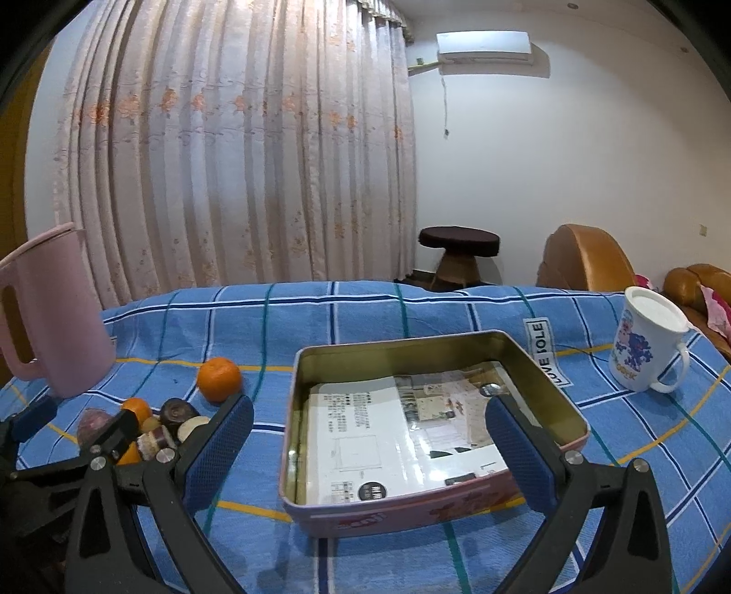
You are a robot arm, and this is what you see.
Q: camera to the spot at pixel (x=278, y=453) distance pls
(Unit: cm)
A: Around 19.1 centimeters.
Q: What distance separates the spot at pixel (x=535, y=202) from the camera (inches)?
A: Its depth is about 74.4 inches.
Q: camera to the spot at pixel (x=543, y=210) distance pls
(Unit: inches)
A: Depth: 74.0 inches.
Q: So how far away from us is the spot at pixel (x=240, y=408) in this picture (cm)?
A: Close to 9.4 centimeters.
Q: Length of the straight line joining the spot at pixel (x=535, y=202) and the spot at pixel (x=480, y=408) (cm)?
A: Approximately 233.1 centimeters.
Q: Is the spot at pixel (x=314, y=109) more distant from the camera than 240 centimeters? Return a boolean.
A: False
